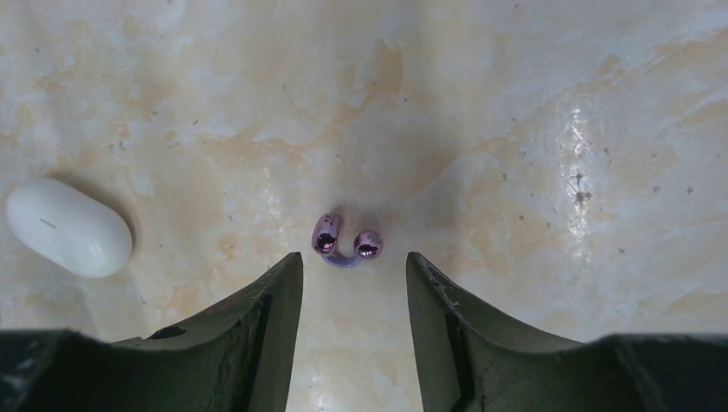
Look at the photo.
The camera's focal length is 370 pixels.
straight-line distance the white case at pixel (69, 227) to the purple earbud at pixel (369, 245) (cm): 15
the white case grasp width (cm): 4
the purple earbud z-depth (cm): 15
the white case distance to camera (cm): 18
